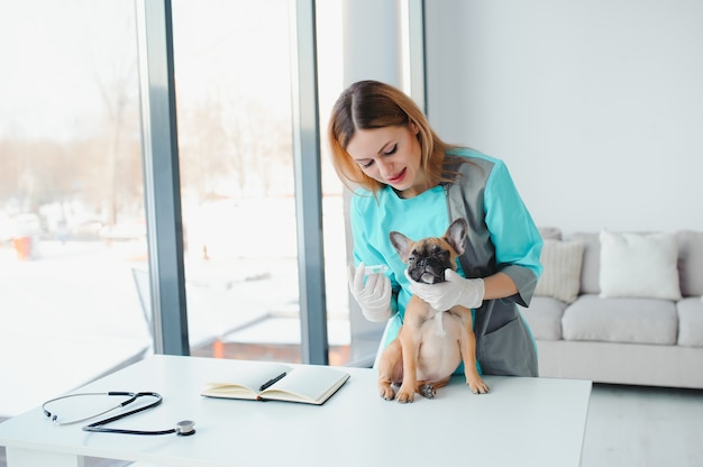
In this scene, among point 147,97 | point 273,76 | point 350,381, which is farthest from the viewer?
point 273,76

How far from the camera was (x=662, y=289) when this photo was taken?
412cm

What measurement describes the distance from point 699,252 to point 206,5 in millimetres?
3166

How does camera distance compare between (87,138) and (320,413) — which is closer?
(320,413)

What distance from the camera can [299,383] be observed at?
168cm

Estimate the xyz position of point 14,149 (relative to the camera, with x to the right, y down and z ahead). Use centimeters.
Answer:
(-97, -24, 204)

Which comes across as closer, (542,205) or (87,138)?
(87,138)

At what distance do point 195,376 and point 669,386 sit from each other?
305 centimetres

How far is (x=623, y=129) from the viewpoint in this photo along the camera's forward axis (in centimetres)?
465

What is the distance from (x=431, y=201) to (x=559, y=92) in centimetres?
342

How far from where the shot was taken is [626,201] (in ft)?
15.4

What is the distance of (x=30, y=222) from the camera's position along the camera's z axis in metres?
2.12

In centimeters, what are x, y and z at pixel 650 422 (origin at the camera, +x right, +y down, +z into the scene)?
(146, 92, 344)

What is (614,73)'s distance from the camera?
15.3 ft

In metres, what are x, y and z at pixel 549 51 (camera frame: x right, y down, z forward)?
(1.35, -1.24, 4.80)

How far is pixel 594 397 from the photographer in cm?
383

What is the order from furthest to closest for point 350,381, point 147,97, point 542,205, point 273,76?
point 542,205 → point 273,76 → point 147,97 → point 350,381

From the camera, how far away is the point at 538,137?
15.9 ft

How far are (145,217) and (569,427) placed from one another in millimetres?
1748

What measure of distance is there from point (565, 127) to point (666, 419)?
2100mm

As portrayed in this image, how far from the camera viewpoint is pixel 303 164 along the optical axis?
334 cm

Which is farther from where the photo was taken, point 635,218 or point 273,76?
point 635,218

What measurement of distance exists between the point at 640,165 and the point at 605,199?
12.0 inches
